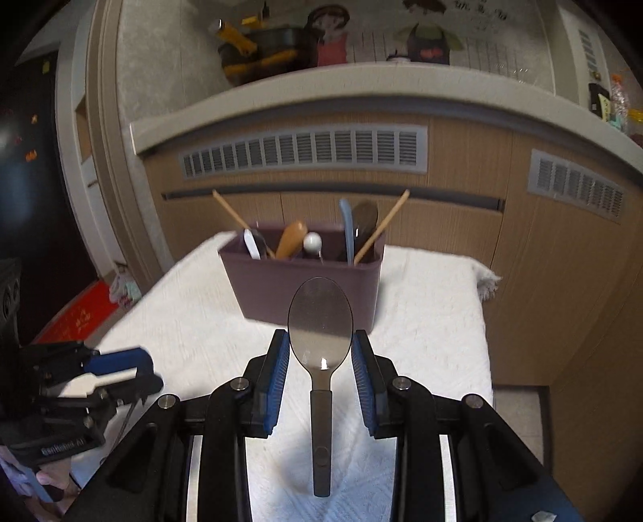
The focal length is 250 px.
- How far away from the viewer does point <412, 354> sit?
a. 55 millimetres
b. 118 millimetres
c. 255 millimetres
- c.
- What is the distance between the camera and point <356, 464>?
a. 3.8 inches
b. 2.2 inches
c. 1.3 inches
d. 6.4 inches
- d.
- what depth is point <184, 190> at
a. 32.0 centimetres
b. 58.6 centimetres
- b.
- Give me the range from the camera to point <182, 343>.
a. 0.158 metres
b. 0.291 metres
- b.
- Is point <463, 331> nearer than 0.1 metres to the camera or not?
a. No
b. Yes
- a.
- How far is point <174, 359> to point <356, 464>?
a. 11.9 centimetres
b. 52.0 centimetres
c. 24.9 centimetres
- c.
